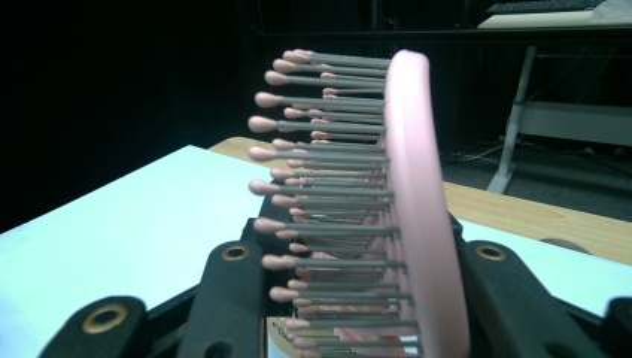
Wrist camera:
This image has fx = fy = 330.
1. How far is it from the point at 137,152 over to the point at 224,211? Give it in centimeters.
Around 91.6 centimeters.
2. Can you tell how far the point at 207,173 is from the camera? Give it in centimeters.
47.9 centimeters or so.
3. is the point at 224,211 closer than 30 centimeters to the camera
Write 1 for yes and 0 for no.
0
